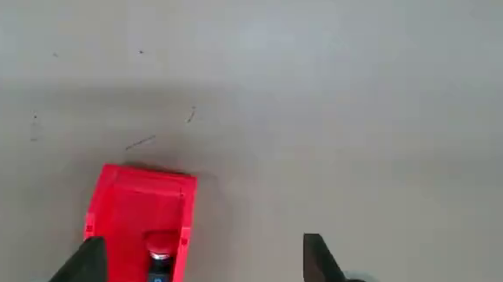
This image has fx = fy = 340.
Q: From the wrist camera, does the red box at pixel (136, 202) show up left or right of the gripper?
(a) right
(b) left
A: b
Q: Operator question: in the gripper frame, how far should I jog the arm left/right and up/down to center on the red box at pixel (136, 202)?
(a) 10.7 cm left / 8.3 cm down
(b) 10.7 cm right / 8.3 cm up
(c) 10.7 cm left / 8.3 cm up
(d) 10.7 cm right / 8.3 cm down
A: a
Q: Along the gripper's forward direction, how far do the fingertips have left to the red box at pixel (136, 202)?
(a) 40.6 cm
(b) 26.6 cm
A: b
